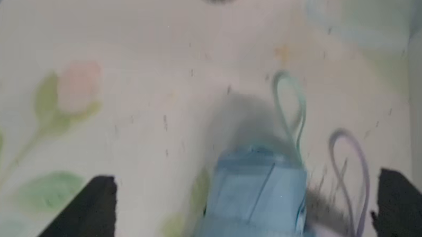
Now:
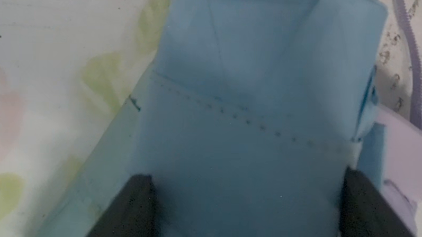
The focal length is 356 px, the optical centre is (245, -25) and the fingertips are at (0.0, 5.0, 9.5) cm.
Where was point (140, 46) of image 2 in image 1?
[191, 207]
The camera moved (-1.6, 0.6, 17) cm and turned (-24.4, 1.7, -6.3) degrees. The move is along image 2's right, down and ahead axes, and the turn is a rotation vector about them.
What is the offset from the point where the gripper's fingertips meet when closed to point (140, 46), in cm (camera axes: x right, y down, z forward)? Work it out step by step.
Match in image 1: (191, 207)
Lens distortion: small, but non-square pixels can throw off triangulation
Estimated depth ≈ 15.8 cm
Right of the camera ≈ -4.6 cm
Down from the camera ≈ 2.9 cm
Offset = (right, down, depth) - fingertips = (-4.6, 2.9, 15.8) - (0.0, 5.0, 9.5) = (-4.6, -2.1, 6.3) cm
Between the fingers? no
